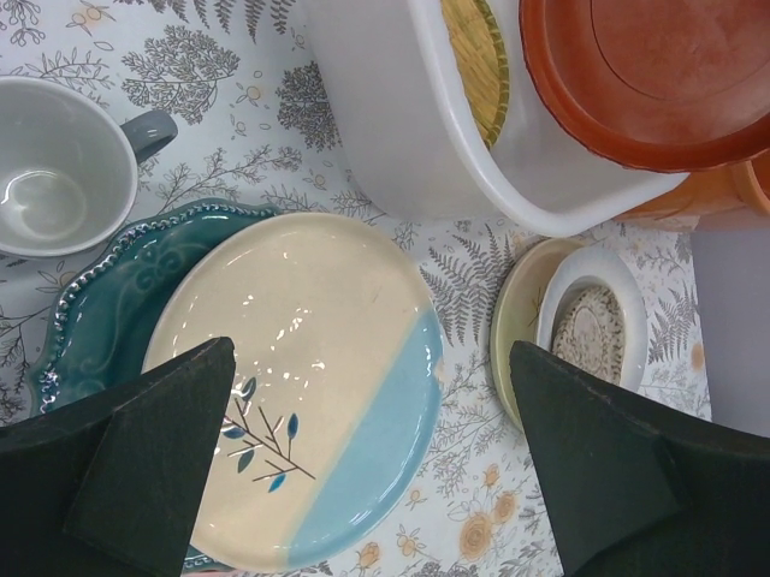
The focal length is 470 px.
Query: Is 85 cm more than the distance from the fingertips to the yellow woven plate located at column 474, row 33? True or false?
Result: True.
